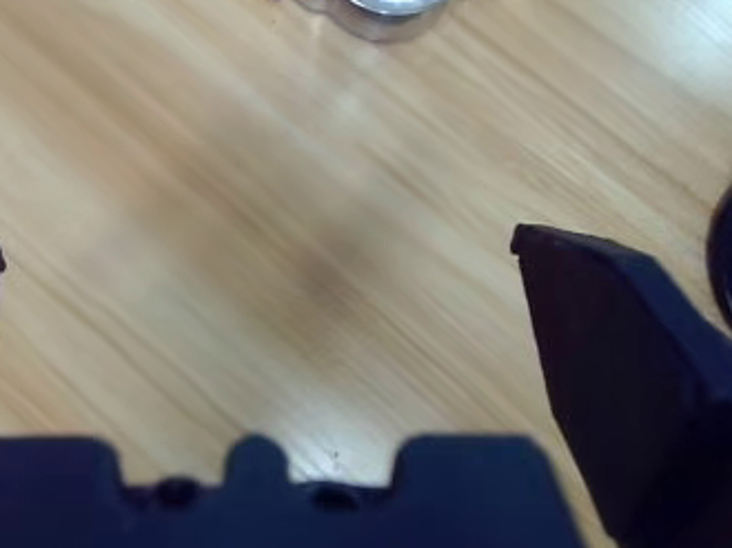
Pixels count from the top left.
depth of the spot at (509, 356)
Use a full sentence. The z-distance from the camera to the spot at (509, 356) is 317 mm.
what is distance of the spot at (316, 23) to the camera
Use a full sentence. The distance between the lens and the spot at (316, 23) is 330 mm.
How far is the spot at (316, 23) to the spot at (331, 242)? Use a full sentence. The segment joining the spot at (316, 23) and the spot at (331, 242) has a length of 112 mm.
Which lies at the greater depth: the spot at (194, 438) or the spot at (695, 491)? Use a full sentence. Of the spot at (194, 438) and the spot at (695, 491), the one sitting further away is the spot at (194, 438).
